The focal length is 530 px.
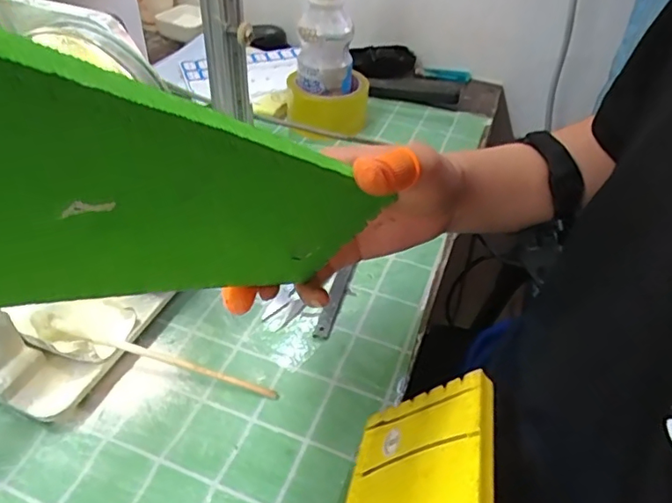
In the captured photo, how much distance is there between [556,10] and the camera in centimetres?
66.0

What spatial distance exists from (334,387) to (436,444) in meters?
0.121

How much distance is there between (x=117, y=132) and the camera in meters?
0.135

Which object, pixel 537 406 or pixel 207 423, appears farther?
pixel 207 423

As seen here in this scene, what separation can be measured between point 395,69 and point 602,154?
40.4cm

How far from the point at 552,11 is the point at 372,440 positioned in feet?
1.958

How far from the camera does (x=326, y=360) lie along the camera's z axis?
1.289ft

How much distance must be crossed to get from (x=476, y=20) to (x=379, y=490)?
2.156 ft

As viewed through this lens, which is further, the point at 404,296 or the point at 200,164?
the point at 404,296

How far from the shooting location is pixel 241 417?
353mm

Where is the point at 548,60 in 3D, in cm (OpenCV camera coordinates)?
(27.7, -24.9, 69.5)

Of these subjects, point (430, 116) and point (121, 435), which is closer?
point (121, 435)

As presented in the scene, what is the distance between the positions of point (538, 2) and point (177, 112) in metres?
0.671

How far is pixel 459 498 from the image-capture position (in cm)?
22.6

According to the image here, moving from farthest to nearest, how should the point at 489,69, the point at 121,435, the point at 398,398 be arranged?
1. the point at 489,69
2. the point at 398,398
3. the point at 121,435

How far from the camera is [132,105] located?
131 mm

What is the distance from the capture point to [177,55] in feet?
2.393

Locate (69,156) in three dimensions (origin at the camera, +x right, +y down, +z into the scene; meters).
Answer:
(-0.065, -0.023, 0.130)

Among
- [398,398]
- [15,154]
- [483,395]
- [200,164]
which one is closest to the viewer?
[15,154]

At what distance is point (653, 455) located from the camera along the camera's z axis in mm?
212

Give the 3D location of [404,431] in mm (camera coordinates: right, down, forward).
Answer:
(37, 97, 289)

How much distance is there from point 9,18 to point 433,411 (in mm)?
336

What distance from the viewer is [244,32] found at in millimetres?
461
